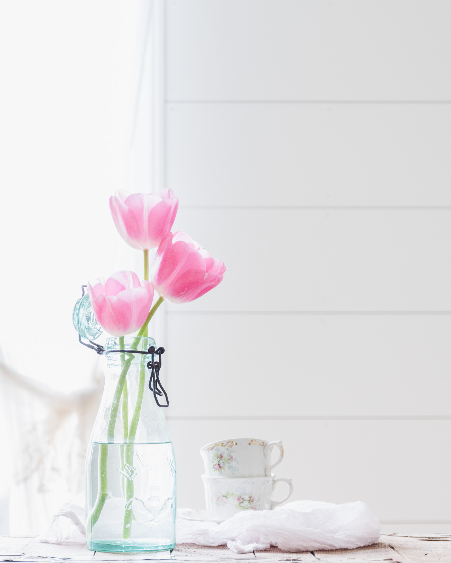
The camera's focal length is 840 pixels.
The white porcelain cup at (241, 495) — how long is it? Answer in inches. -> Around 3.6 in
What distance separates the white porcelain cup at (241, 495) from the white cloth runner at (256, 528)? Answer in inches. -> Around 3.4 in
